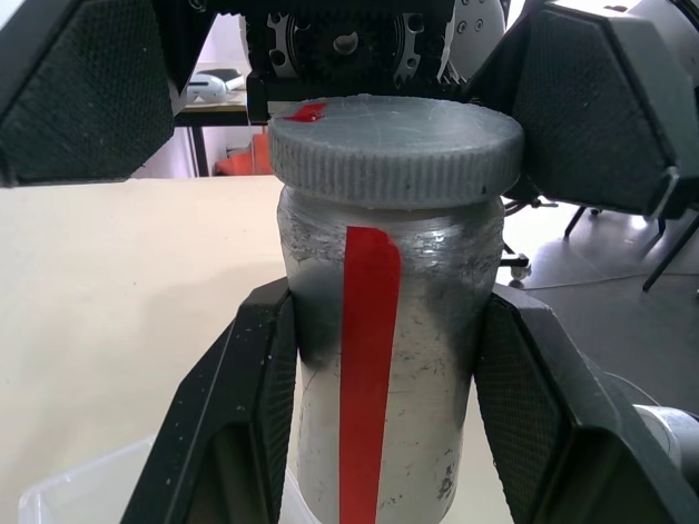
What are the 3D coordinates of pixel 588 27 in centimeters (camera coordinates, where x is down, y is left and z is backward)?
(-3.4, -3.5, -6.3)

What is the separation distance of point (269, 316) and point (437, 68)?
0.264 feet

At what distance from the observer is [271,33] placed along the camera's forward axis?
0.11 m

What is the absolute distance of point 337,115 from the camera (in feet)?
0.26

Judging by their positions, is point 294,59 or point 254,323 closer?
point 254,323

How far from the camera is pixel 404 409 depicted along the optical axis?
0.08 metres

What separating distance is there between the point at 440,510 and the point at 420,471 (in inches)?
0.71

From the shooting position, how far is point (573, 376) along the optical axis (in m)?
0.06

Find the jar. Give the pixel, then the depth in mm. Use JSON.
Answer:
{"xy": [391, 374], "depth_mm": 79}

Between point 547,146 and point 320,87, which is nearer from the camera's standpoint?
point 547,146

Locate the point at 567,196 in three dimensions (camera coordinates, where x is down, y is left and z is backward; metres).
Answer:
(-0.010, -0.034, -0.068)

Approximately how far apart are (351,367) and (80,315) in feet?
1.31

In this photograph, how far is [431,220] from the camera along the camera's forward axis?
2.67 inches

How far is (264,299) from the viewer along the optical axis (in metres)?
0.08

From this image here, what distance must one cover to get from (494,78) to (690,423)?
0.40m

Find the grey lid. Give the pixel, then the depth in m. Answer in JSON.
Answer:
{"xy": [395, 146], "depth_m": 0.064}

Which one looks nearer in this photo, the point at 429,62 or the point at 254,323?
the point at 254,323

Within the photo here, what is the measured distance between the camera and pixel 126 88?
71 millimetres

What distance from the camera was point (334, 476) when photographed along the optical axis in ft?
0.30
